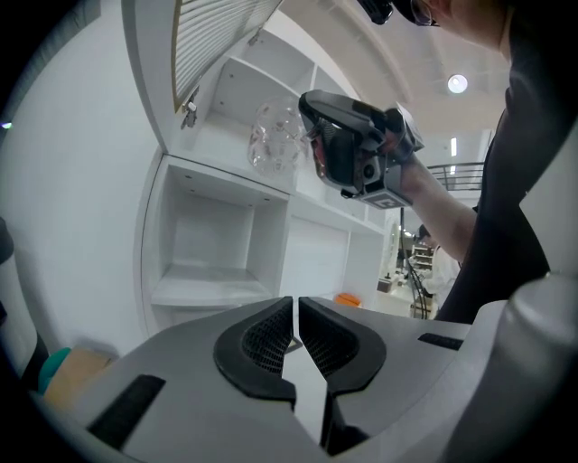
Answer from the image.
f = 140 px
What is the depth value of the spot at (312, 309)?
About 0.087 meters
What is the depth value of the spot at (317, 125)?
About 0.137 meters
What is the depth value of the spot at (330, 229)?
About 0.794 meters
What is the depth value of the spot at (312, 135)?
About 0.152 meters
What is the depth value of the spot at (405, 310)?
About 0.926 meters
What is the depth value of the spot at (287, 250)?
About 0.621 meters
